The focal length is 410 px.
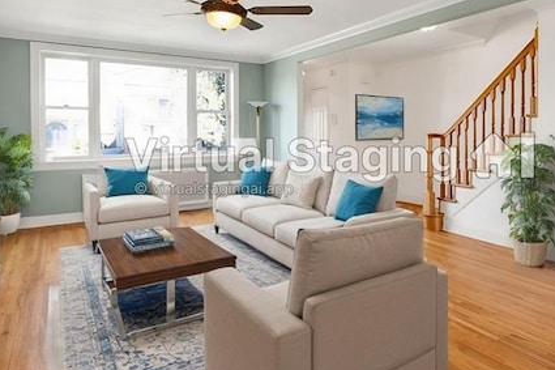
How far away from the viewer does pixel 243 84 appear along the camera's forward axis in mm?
7081

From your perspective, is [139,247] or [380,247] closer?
[380,247]

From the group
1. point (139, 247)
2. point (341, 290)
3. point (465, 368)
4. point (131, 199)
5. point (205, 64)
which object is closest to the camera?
point (341, 290)

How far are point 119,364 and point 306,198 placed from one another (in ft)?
7.40

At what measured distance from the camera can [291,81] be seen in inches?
250

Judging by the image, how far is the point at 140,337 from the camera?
8.99ft

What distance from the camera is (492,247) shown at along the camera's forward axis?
4.30 m

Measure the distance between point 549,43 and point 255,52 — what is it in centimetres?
425

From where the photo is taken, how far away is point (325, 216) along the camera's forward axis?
13.0ft

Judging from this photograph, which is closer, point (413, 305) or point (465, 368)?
point (413, 305)

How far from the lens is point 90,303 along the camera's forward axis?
10.8ft

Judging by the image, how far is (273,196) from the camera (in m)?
4.86

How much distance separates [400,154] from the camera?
742 cm

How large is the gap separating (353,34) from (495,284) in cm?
327

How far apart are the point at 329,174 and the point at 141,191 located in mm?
2360

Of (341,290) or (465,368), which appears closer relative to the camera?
(341,290)

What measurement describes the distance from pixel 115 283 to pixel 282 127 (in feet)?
14.7

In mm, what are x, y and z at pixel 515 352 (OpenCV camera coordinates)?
(1383, 972, 2280)

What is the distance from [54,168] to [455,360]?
5566mm

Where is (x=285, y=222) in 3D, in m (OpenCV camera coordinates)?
(0.09, 0.33, 3.75)

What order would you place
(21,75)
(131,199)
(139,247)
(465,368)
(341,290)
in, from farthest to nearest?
(21,75) → (131,199) → (139,247) → (465,368) → (341,290)

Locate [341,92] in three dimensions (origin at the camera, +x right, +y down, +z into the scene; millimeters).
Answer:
(1152, -1650, 7132)

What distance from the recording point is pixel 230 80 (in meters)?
7.04
